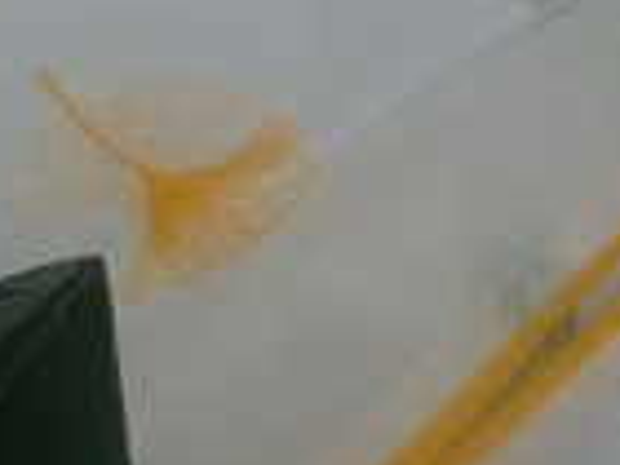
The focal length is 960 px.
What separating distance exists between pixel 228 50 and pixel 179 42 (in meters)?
0.010

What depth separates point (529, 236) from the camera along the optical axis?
21.8 centimetres

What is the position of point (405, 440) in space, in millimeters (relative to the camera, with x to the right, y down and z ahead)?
(20, 42, 193)

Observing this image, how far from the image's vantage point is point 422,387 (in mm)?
198

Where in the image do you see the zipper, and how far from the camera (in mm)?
[560,369], 209 mm

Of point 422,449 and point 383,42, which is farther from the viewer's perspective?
point 383,42

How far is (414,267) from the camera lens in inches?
8.16

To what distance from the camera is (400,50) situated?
0.226 meters

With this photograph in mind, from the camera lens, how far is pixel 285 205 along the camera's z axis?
0.204 metres

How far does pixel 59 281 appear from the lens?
89 mm

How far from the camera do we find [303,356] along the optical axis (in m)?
0.193

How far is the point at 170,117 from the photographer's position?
0.203 m

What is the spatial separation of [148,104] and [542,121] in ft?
0.308

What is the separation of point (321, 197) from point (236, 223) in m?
0.020

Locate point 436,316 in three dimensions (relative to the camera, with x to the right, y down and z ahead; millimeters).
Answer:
(28, 18, 205)

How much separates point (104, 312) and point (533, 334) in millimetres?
135

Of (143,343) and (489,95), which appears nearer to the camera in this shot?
(143,343)

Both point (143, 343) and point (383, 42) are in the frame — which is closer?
point (143, 343)
